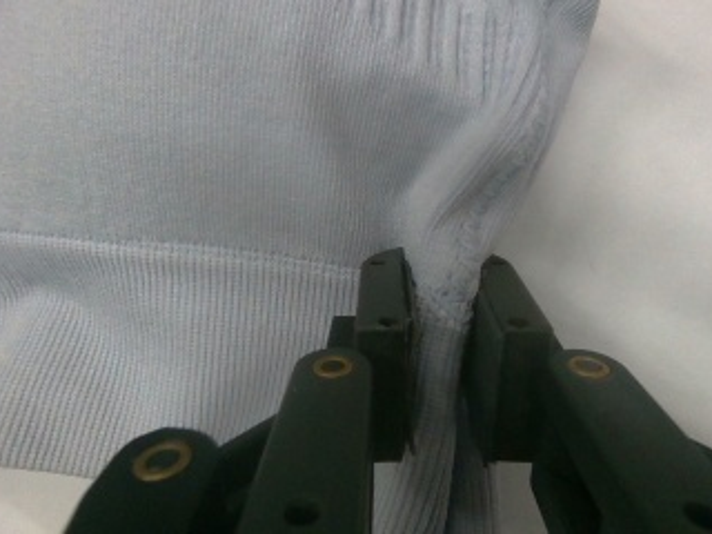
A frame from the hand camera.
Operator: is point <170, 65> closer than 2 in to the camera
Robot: no
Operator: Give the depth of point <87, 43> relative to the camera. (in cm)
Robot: 12.0
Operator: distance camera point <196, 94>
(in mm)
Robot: 114
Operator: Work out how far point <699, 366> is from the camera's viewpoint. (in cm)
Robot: 11.5
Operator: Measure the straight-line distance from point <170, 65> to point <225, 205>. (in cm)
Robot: 3.5
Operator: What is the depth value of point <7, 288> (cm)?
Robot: 12.9
